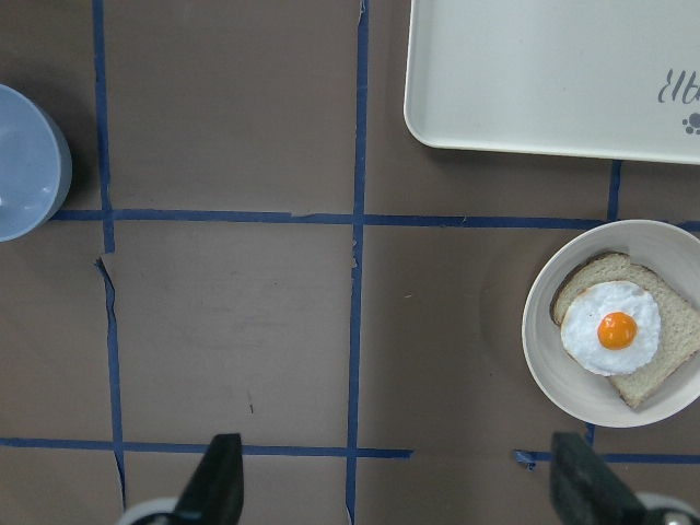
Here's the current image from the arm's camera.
<question>The egg-bearing slice's position minus the fingertip position, in camera axes x right, y forward, z up, units of centimeters: what is it?</question>
<answer>(22.4, 30.4, 0.2)</answer>
<question>Give the bread's location relative to the fingertip point as (x, y, z) in centimeters; axes follow the camera with x right, y forward, z up.</question>
<answer>(29.6, 31.7, -1.7)</answer>
